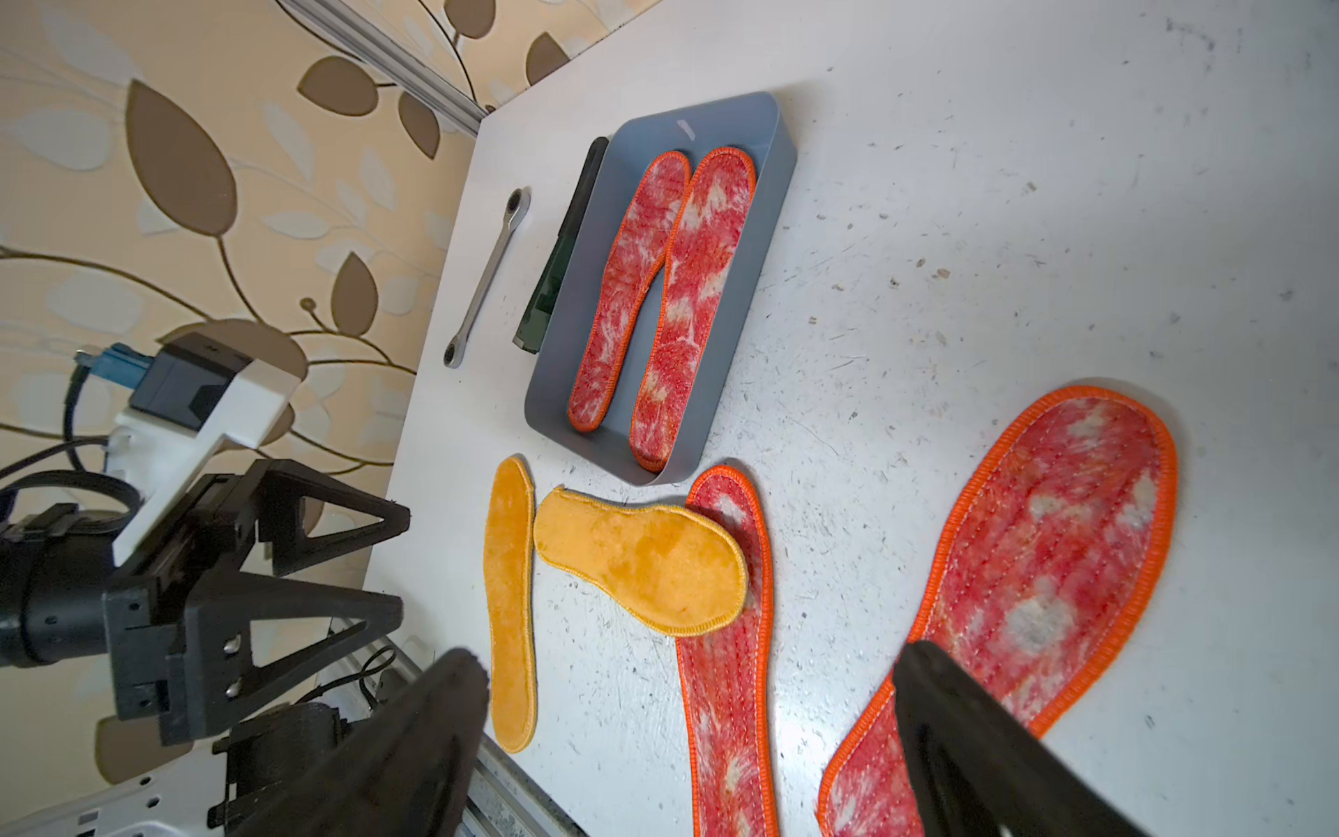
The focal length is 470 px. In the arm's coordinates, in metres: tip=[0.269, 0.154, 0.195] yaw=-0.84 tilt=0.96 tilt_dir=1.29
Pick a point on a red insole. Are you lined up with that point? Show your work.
Red insole: at (634, 263)
Going straight down, the gripper lands at: (906, 613)
Gap right in the image ~ -0.185 m
Gap up in the image ~ 0.258 m
Image right, in the arm's axes = (cos(yaw), sin(yaw)) = (cos(-0.84), sin(-0.84)) = (0.667, -0.745)
Image up, in the arm's axes = (-sin(yaw), cos(yaw)) = (0.745, 0.667)
Move = gap right * image right + gap up * image up = -0.185 * (0.667, -0.745) + 0.258 * (0.745, 0.667) = (0.069, 0.310) m
Target = tip + move = (0.269, 0.154) + (0.069, 0.310) = (0.338, 0.464) m
Distance to move = sqrt(0.069**2 + 0.310**2) = 0.318 m
Lined up (within 0.02 m)? 0.318 >= 0.02, so no
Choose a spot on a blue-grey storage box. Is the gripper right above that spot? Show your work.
Blue-grey storage box: at (741, 120)
Going straight down, the gripper lands at: (906, 613)
Gap right in the image ~ -0.068 m
Gap up in the image ~ 0.319 m
Image right, in the arm's axes = (cos(yaw), sin(yaw)) = (cos(-0.84), sin(-0.84)) = (0.667, -0.745)
Image up, in the arm's axes = (-sin(yaw), cos(yaw)) = (0.745, 0.667)
Move = gap right * image right + gap up * image up = -0.068 * (0.667, -0.745) + 0.319 * (0.745, 0.667) = (0.192, 0.263) m
Target = tip + move = (0.269, 0.154) + (0.192, 0.263) = (0.461, 0.417) m
Distance to move = sqrt(0.192**2 + 0.263**2) = 0.326 m
Lined up (within 0.02 m)? 0.326 >= 0.02, so no
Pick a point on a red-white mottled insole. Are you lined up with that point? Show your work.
Red-white mottled insole: at (708, 228)
Going straight down, the gripper lands at: (906, 613)
Gap right in the image ~ -0.105 m
Gap up in the image ~ 0.253 m
Image right, in the arm's axes = (cos(yaw), sin(yaw)) = (cos(-0.84), sin(-0.84)) = (0.667, -0.745)
Image up, in the arm's axes = (-sin(yaw), cos(yaw)) = (0.745, 0.667)
Move = gap right * image right + gap up * image up = -0.105 * (0.667, -0.745) + 0.253 * (0.745, 0.667) = (0.118, 0.247) m
Target = tip + move = (0.269, 0.154) + (0.118, 0.247) = (0.387, 0.401) m
Distance to move = sqrt(0.118**2 + 0.247**2) = 0.274 m
Lined up (within 0.02 m)? 0.274 >= 0.02, so no
